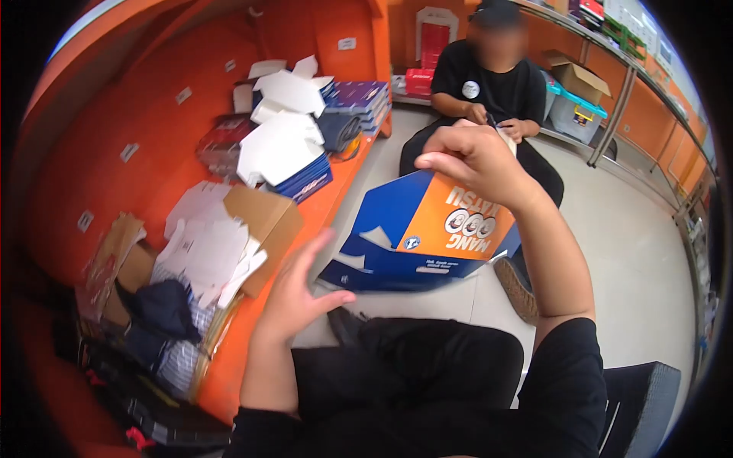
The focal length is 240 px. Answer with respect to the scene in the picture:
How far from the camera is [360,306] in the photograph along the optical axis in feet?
2.36

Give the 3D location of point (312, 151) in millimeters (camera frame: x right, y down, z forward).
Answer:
(-174, -276, 711)

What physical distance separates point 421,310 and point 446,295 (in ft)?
0.33

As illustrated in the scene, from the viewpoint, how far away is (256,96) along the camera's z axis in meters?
0.73

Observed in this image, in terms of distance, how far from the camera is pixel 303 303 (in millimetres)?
247

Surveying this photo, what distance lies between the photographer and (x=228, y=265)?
0.48m

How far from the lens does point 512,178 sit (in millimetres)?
177

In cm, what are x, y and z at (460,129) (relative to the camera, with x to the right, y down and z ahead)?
(7.9, -9.0, 17.3)

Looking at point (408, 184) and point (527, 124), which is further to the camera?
point (527, 124)

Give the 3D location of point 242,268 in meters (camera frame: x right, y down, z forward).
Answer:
(-0.277, 0.069, 0.474)

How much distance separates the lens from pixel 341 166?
2.531 feet

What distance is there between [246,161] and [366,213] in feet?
1.87

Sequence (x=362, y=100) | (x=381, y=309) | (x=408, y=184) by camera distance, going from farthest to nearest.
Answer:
(x=362, y=100) → (x=381, y=309) → (x=408, y=184)

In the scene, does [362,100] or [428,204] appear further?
[362,100]

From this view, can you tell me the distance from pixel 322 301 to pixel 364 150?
0.70 m

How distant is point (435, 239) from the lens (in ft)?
0.88

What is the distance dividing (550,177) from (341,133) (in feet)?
2.86

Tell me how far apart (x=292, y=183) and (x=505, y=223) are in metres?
0.56

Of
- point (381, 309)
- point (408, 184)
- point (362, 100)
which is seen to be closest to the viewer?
point (408, 184)

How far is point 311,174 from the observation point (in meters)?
0.68

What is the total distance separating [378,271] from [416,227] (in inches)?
3.86

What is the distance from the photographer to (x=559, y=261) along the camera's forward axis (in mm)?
191
